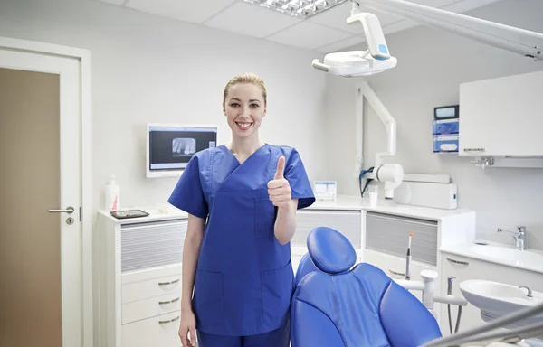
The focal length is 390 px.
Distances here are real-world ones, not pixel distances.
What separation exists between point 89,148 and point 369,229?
201 cm

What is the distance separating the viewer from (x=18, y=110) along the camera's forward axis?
2303 millimetres

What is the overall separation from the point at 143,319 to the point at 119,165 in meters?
1.01

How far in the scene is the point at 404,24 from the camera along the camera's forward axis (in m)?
2.98

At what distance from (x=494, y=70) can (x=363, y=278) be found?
192cm

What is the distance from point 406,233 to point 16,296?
246 cm

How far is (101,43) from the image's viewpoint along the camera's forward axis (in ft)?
8.35

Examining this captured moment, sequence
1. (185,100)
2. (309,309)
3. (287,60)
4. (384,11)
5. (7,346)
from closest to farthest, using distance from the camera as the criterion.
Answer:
(384,11)
(309,309)
(7,346)
(185,100)
(287,60)

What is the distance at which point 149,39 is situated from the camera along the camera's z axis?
2746mm

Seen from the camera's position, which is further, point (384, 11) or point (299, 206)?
point (299, 206)

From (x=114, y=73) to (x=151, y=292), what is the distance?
4.75 ft

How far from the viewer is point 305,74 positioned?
366 centimetres

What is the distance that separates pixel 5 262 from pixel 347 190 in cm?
268

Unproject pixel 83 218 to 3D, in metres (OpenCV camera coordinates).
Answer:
(-1.21, 0.29, 2.50)

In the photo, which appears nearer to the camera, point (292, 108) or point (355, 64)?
point (355, 64)

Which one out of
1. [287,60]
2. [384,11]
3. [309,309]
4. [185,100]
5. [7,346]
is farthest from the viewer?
[287,60]

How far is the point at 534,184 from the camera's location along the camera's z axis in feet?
7.78

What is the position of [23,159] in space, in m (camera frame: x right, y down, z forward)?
(-1.48, -0.08, 2.32)

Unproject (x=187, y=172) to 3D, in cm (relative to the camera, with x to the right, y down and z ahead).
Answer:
(-29, 0, 136)

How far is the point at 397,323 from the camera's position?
51.6 inches

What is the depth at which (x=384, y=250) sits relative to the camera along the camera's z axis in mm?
2744

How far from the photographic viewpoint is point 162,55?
2.80 metres

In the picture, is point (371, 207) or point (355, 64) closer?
point (355, 64)
